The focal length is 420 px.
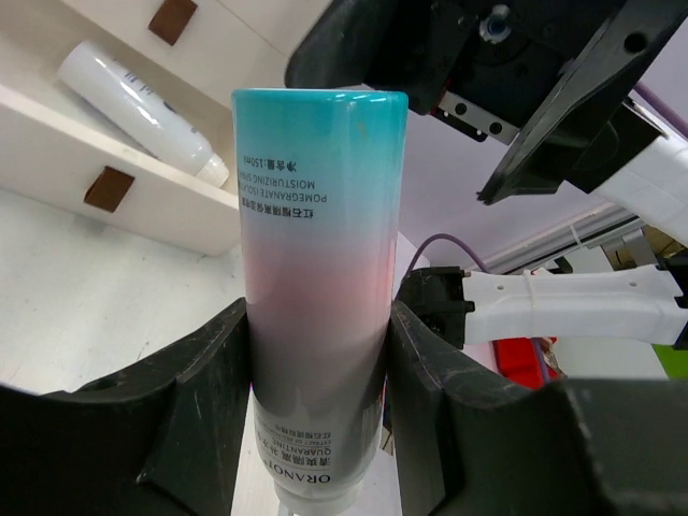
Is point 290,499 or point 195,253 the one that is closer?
point 290,499

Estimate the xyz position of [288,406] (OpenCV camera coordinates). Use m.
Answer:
(-0.014, 0.042, 0.121)

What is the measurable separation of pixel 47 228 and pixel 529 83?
0.32 metres

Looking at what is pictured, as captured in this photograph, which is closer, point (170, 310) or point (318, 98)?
point (318, 98)

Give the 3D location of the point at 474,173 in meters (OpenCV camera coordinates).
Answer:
(0.218, -0.139, 0.662)

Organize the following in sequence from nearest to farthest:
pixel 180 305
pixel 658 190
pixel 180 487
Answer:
pixel 180 487
pixel 658 190
pixel 180 305

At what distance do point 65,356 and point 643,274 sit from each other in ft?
1.61

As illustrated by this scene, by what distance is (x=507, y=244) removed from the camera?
0.76m

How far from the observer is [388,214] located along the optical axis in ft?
0.35

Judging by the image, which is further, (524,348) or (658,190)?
(524,348)

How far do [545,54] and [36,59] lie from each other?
375mm

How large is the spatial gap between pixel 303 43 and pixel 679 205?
1.007 feet

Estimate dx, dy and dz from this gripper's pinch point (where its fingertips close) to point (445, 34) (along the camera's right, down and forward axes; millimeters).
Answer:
(58, -125, 51)

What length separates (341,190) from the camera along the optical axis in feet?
0.32

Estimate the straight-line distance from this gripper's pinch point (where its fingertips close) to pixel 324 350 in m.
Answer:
0.04

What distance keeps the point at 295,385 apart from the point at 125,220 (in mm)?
282

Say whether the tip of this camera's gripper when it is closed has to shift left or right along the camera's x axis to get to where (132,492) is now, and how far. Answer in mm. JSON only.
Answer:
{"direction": "left", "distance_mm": 26}

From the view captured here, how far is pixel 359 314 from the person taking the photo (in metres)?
0.11

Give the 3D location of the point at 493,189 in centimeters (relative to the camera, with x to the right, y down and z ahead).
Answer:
(5.3, -2.4, 14.2)

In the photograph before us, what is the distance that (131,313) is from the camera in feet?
1.05

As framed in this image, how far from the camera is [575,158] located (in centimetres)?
18.7

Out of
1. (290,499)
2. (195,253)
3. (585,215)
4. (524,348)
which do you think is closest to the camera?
(290,499)

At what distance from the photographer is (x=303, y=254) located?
10.1 centimetres

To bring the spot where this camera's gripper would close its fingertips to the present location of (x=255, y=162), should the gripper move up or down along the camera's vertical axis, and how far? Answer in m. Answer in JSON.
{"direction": "up", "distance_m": 0.039}

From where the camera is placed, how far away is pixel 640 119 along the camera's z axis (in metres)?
0.27

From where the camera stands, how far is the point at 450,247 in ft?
2.57

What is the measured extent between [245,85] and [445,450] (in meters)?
0.38
